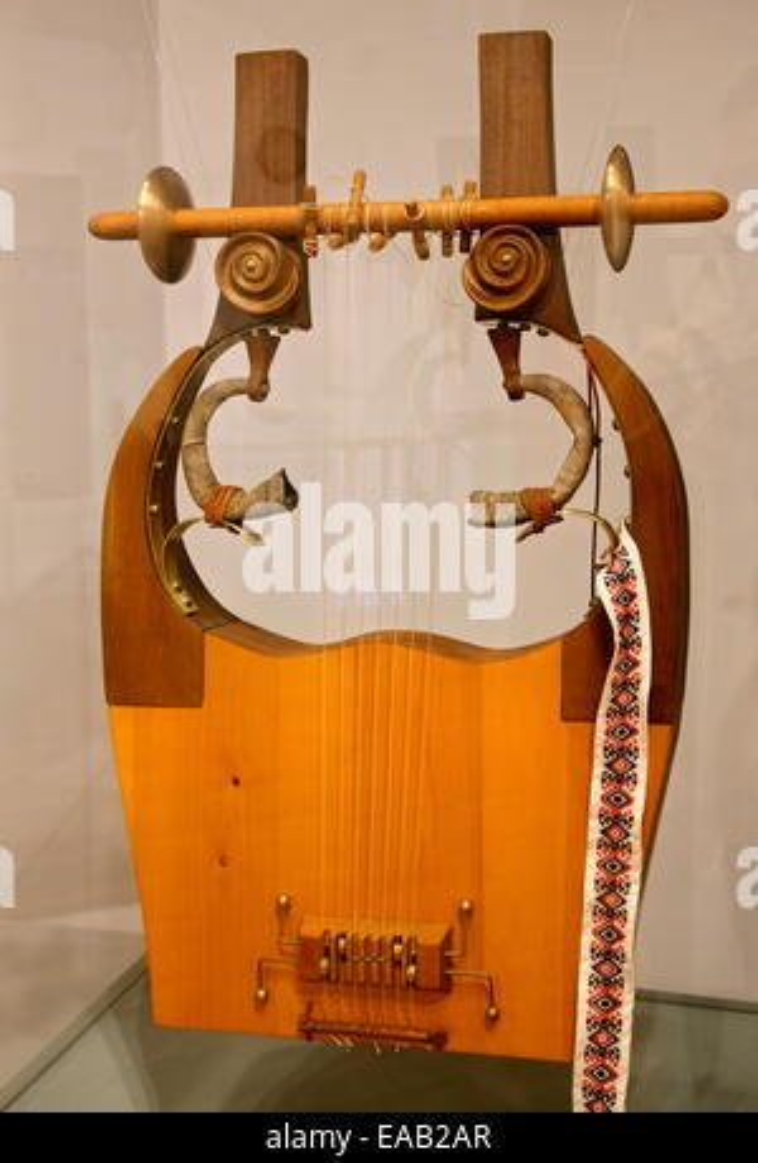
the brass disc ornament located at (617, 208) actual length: 0.074 m.
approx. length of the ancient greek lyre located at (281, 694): 0.655 m.
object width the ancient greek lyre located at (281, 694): 0.374 m.
